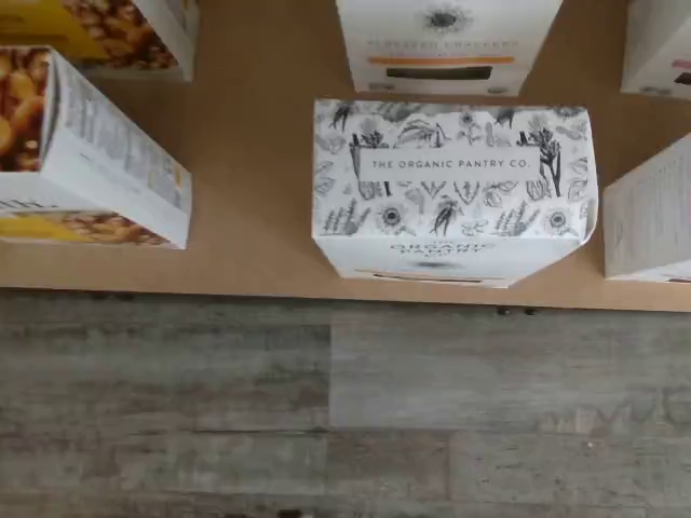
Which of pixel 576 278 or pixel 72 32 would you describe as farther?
pixel 576 278

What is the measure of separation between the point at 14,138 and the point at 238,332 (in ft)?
0.944

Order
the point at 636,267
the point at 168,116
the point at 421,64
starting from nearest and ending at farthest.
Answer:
the point at 636,267, the point at 421,64, the point at 168,116

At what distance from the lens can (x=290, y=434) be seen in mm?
526

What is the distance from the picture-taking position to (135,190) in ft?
1.226

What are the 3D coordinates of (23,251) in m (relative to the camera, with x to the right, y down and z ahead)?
(-0.244, -0.014, 0.482)

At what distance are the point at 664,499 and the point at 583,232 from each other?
0.324 m

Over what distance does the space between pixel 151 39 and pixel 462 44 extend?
0.655 feet

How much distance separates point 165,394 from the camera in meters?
0.537

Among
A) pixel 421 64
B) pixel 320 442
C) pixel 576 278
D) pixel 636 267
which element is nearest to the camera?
pixel 636 267

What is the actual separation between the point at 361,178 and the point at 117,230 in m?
0.182

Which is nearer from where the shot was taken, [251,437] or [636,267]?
[636,267]

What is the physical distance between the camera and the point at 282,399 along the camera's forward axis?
531 mm

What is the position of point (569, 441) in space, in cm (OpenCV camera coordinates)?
(16.8, 13.4, 51.3)

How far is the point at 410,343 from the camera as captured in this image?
0.531 m

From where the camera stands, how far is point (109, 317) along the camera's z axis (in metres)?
0.549

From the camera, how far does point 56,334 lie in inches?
21.64

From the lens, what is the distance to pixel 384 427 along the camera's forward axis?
1.715 feet

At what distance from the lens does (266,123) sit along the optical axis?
48.5 centimetres

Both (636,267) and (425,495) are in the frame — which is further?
(425,495)

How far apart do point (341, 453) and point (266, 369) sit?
91 millimetres

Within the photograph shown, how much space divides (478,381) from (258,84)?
0.288 metres

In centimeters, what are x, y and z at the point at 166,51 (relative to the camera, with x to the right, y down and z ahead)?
(-12.7, -14.8, 44.3)
